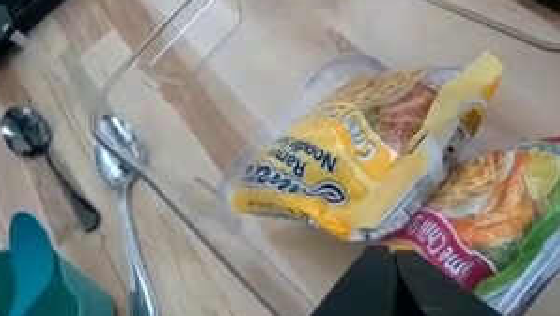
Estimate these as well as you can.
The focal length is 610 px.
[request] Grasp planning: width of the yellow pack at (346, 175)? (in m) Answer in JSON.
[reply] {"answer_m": 0.114}
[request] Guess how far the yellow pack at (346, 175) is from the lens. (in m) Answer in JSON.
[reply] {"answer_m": 0.280}
